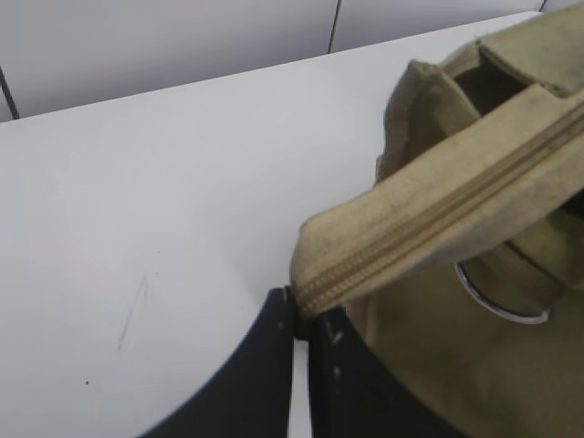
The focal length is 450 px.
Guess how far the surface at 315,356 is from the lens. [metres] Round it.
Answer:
0.09 metres
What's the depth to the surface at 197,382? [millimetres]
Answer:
251 millimetres
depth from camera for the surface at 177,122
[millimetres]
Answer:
397 millimetres
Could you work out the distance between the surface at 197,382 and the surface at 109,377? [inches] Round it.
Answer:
2 inches
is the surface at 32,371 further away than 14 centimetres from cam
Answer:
Yep
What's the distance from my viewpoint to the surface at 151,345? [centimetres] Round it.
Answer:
26 centimetres
